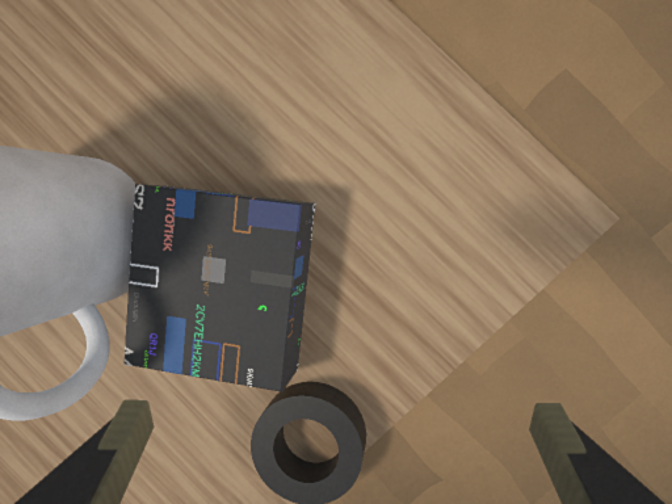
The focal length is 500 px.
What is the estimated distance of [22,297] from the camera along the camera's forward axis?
0.583 feet

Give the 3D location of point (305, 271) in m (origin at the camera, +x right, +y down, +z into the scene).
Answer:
(-0.015, 0.009, 0.238)

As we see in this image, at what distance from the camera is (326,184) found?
241 mm

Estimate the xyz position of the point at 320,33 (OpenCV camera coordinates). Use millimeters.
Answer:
(-7, -103, 234)

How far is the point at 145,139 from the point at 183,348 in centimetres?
10.8

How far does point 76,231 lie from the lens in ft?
0.653

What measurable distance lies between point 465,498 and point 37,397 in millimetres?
200

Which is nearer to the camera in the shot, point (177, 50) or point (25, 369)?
point (177, 50)

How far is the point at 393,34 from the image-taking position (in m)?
0.229

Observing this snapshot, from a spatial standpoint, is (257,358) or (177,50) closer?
(257,358)

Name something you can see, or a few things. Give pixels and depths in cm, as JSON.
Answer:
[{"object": "mug", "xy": [61, 259], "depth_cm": 19.1}, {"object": "box", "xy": [218, 285], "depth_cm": 22.2}]

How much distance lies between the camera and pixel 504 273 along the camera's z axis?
232 mm

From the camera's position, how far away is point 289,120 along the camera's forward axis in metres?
0.241

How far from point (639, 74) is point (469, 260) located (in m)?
0.109

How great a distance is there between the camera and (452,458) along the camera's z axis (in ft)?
0.811

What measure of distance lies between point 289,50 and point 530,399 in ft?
0.667

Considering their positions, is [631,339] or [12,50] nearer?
[631,339]

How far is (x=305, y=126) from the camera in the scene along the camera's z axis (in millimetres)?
240
